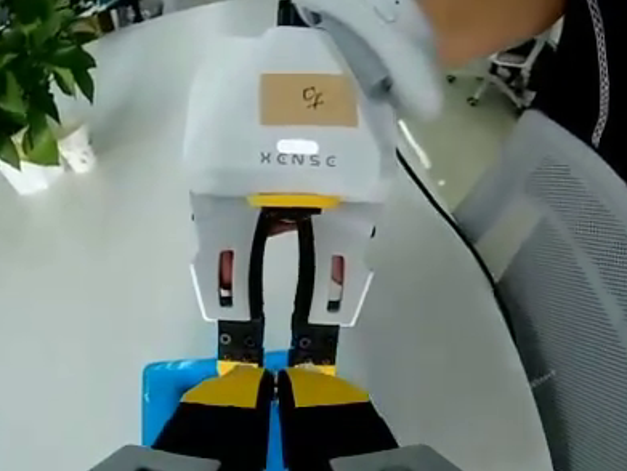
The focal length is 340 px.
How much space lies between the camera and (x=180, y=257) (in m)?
0.360

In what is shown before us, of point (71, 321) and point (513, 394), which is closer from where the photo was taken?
point (513, 394)

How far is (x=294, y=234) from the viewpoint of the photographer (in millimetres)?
377

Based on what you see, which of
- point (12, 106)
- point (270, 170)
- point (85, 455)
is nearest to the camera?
point (270, 170)

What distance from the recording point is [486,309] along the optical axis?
12.19 inches

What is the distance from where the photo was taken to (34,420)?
222 millimetres

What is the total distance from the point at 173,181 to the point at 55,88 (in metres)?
0.781

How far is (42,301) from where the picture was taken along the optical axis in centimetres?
31.4

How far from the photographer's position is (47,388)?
0.813ft

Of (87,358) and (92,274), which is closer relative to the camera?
(87,358)

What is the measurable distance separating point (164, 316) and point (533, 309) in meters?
0.392

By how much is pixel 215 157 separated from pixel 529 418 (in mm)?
336

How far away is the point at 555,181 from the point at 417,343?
21.6cm

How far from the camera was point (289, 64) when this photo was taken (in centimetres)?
8.4

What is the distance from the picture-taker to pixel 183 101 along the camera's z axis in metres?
0.595

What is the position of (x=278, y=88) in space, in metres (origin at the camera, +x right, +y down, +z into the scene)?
(-0.009, -0.039, 0.083)

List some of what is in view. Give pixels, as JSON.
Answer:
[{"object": "mesh chair", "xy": [587, 313]}]

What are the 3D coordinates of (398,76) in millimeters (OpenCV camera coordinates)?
(25, -45, 87)
